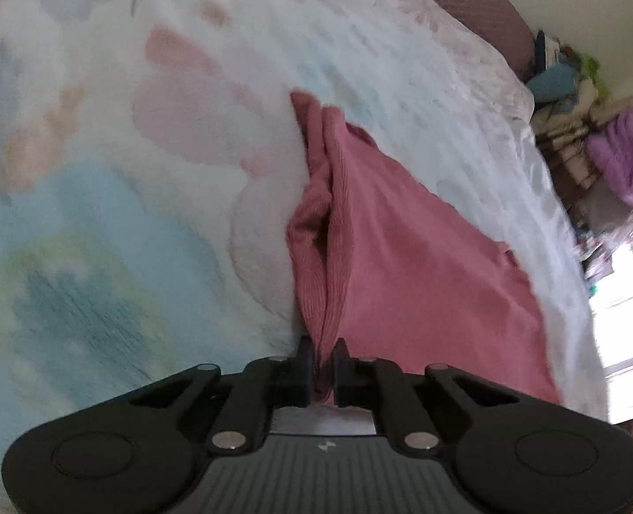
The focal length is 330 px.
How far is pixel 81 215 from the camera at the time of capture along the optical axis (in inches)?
5.23

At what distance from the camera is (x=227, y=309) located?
162 millimetres

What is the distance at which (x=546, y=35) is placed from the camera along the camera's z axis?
1.291 meters

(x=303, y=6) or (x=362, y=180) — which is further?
(x=303, y=6)

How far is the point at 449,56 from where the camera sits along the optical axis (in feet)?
3.672

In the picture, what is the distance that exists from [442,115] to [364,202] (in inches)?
18.76

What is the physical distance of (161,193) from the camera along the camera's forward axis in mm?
163

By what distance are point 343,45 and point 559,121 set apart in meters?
1.776

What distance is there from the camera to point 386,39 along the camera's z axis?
64.1 cm

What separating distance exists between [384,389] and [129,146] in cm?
18.3

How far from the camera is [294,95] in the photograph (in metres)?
0.269

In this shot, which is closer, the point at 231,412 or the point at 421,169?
the point at 231,412

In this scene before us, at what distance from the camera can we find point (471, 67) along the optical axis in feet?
3.847

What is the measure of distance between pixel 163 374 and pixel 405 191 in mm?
257

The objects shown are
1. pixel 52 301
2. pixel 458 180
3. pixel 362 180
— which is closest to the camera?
pixel 52 301

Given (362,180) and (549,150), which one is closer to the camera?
(362,180)

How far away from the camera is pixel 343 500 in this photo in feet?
0.142

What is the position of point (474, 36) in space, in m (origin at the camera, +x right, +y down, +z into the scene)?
(0.772, -1.110, 1.211)

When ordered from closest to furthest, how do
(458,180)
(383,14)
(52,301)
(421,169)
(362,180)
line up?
(52,301)
(362,180)
(421,169)
(458,180)
(383,14)

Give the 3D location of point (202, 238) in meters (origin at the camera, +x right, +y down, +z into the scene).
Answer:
(-0.061, -0.010, 0.167)

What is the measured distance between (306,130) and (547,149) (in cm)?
187.6

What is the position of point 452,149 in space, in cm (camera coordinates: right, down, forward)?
(22.8, -18.3, 49.6)

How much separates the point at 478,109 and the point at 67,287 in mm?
1115
